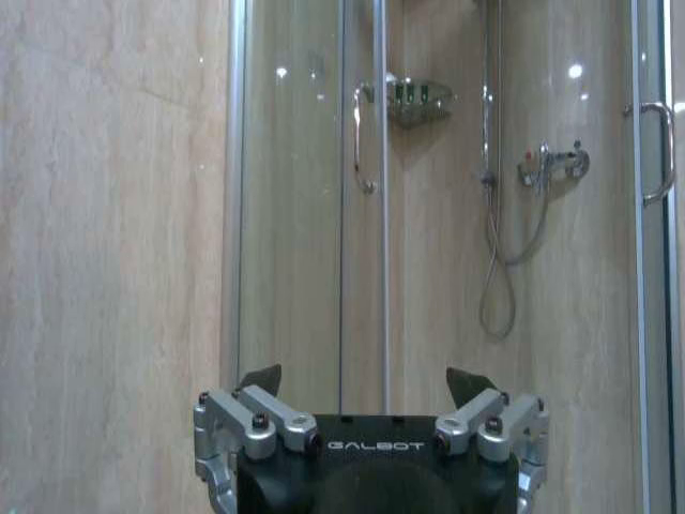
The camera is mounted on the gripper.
Compute the depth of pixel (255, 297) in camera coordinates. Answer in centimetres. Number only. 89.1
Estimate the distance from the camera to pixel (546, 79). Answer in centimetres. Number only. 121.2
In this picture, how far from the camera is pixel (441, 59) in centimetres? Number only. 146.5
For this image, determine the depth of pixel (483, 324). Answer in centimetres. Number only. 130.1
Distance of pixel (660, 217) from the lens in centimetres? Number only. 69.5
I need to know which is nearer the camera, pixel (297, 395) or pixel (578, 54). pixel (297, 395)
